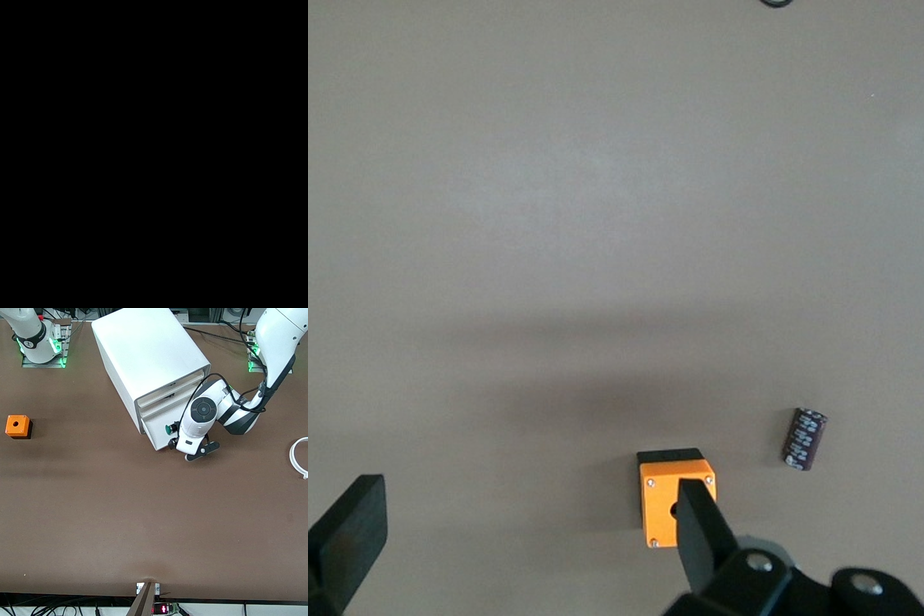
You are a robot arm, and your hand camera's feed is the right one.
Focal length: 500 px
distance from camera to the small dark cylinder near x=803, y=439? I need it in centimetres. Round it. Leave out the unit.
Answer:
53
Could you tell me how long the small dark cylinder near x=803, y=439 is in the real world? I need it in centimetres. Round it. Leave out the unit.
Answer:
7
